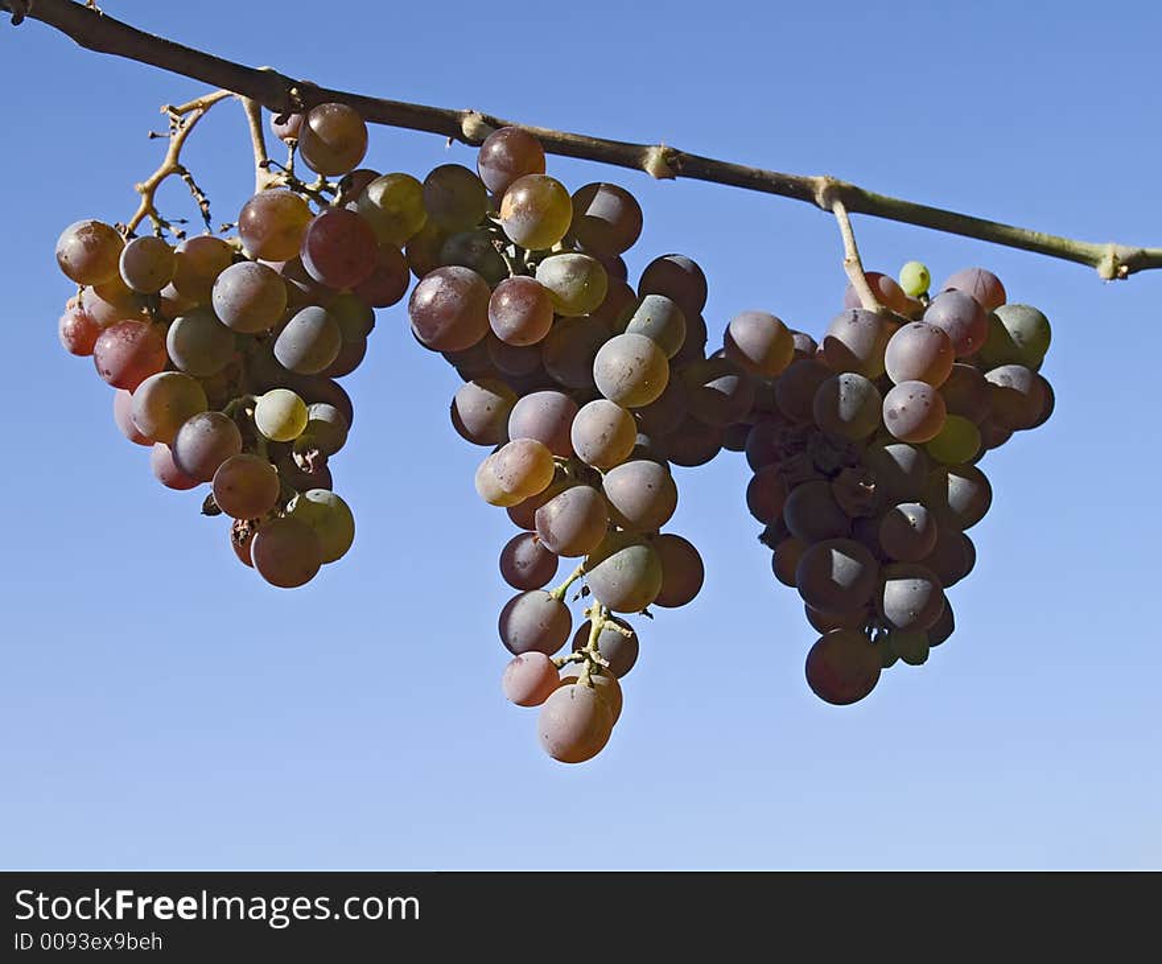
1. Give me the longest visible dimension of the grape stem near [849, 247]. Use a full sentence.
The longest measurement of the grape stem near [849, 247] is around 3.4 centimeters.
2. Please work out how wide the grape near [450, 309] is. Use a full sentence.
The real width of the grape near [450, 309] is roughly 1.8 centimeters.
3. Let's figure out how wide the green grape near [536, 211] is. Use a full sentence.
For the green grape near [536, 211], the width is 1.6 centimeters.
4. Guess how far the grape near [450, 309] is from the lens. Use a full sentence.
Relative to the camera, the grape near [450, 309] sits at a depth of 49.9 centimeters.
5. Looking at the picture, what's the actual width of the grape stem near [849, 247]? Use a full sentence.
A gripper closing on the grape stem near [849, 247] needs an opening of about 0.3 centimeters.
6. The grape bunch near [567, 413]: how long? Use a full sentence.
Tip to tip, the grape bunch near [567, 413] measures about 13.4 centimeters.
